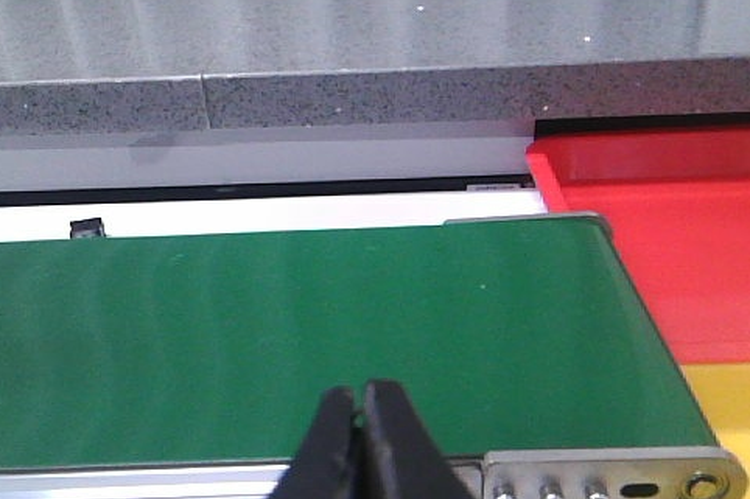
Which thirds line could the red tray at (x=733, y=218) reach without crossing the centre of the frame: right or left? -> Right.
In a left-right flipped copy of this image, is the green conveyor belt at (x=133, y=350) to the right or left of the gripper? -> Right.
